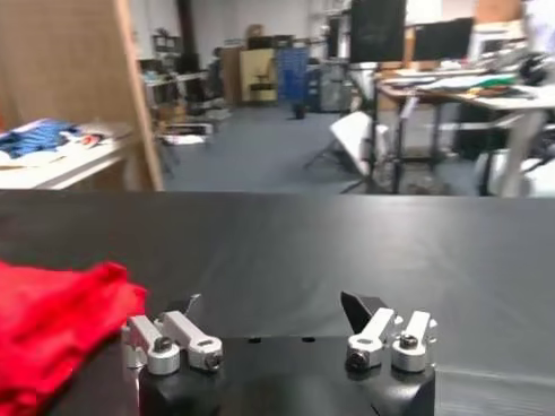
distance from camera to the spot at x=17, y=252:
0.48m
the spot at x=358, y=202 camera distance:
0.57m
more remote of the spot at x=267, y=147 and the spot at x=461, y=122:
the spot at x=267, y=147
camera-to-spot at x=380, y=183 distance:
2.53m
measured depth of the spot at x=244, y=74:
6.80m
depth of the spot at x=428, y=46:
3.50m
